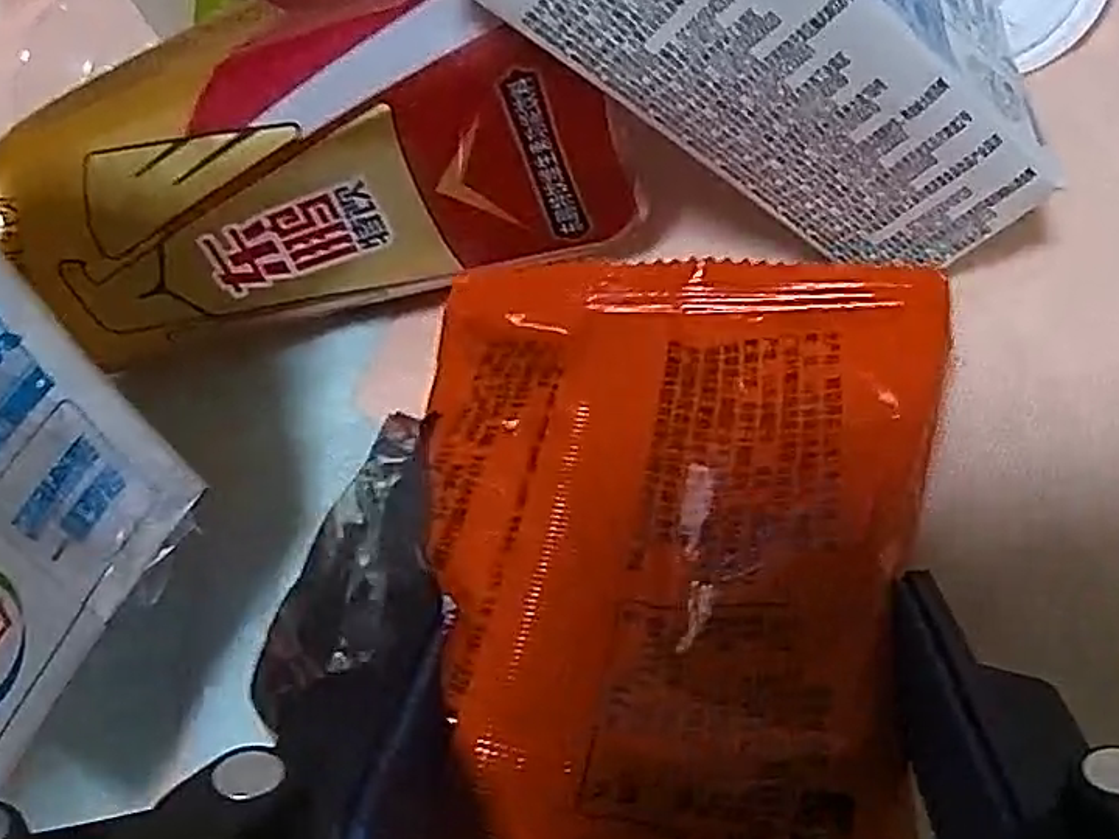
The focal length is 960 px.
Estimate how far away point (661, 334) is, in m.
0.134
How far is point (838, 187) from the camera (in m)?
0.152
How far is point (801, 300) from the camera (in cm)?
13.9
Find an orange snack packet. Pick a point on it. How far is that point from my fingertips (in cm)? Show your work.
Where the fingertips would meet: at (680, 616), depth ≈ 12.9 cm
Orange snack packet: at (679, 462), depth ≈ 12.1 cm
Ahead = object depth − fingertip depth = 12.1 − 12.9 = -0.8 cm
Right of the fingertips ≈ 0.0 cm
Down from the fingertips ≈ -2.3 cm
Straight-line distance = √(ahead² + right² + down²) = √((-0.8)² + 0.0² + (-2.3)²) = 2.4 cm
